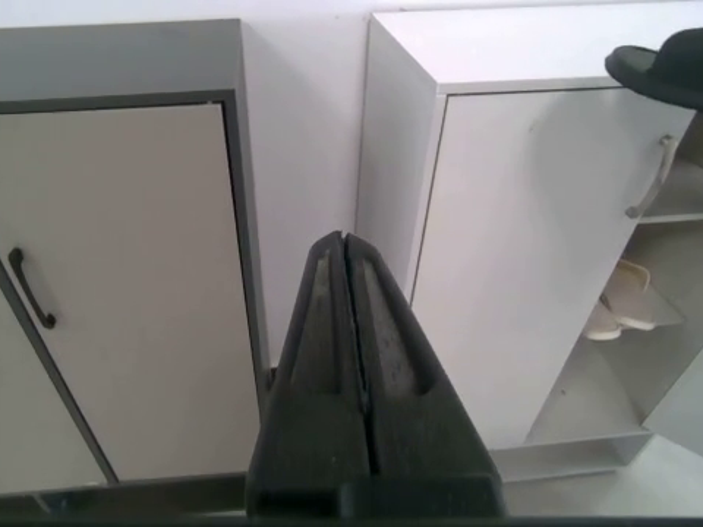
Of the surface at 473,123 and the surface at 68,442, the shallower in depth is the surface at 473,123.
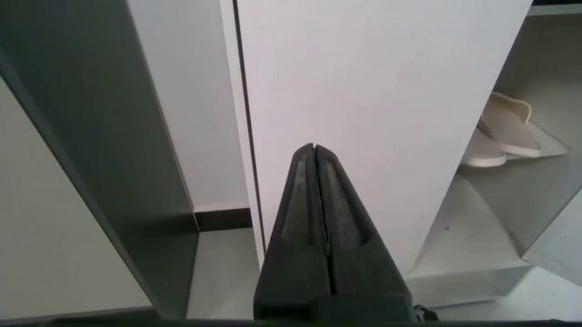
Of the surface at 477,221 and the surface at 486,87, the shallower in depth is the surface at 486,87.
